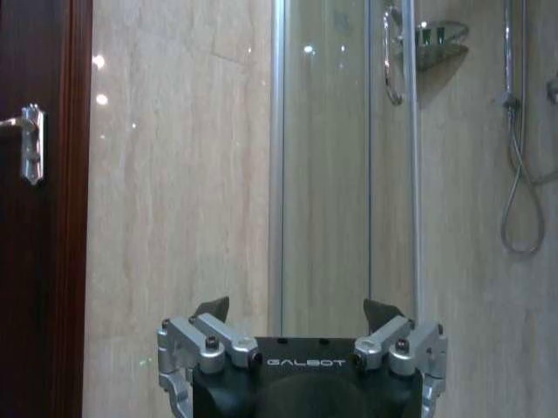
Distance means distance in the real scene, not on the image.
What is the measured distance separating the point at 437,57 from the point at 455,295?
2.782 ft

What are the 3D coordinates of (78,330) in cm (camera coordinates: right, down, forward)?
(-47.9, 21.2, 66.3)

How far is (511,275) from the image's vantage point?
1.110 metres

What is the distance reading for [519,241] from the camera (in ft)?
3.598

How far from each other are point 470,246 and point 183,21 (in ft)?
4.278

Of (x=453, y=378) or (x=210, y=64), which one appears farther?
(x=453, y=378)

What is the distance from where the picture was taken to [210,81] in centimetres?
86.8

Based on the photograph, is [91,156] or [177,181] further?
[177,181]

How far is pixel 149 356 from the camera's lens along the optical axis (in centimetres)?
75.5

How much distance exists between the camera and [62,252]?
0.656 m

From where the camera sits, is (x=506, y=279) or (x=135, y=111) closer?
(x=135, y=111)

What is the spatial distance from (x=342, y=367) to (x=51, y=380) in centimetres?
79.5

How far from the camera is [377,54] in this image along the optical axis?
2.100 ft

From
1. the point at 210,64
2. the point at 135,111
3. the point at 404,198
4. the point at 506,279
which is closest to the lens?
the point at 404,198

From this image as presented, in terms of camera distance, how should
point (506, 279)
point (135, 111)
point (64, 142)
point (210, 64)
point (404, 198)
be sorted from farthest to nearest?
point (506, 279)
point (210, 64)
point (135, 111)
point (64, 142)
point (404, 198)

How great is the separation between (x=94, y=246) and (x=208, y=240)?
0.287 metres

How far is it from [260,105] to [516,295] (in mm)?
1119

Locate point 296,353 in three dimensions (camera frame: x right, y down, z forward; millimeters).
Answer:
(7, 50, 134)

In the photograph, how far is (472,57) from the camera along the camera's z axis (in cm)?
126.6

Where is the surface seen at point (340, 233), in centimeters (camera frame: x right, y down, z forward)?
(14.9, 4.4, 72.2)

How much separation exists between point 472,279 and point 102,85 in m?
1.455

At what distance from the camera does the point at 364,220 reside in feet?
2.150

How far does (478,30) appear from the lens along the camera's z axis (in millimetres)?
1249
